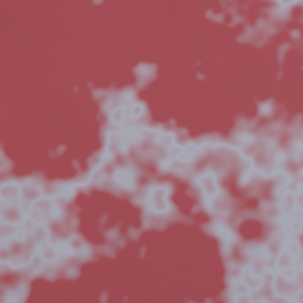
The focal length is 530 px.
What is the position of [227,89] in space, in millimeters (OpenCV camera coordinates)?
(17, -14, 118)

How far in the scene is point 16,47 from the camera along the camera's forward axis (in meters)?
0.12

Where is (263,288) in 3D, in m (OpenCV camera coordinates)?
(0.024, 0.029, 0.109)

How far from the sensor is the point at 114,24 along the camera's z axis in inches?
4.86

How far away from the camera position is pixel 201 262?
4.41 inches

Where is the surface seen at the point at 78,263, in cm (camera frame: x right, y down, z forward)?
(-1.6, 2.4, 11.5)

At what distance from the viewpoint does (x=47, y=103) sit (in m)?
0.12

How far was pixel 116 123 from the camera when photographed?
11.9 cm

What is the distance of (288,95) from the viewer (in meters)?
0.12

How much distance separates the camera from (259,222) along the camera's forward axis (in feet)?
0.37

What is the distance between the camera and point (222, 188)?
0.11 meters

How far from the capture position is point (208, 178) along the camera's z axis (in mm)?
115
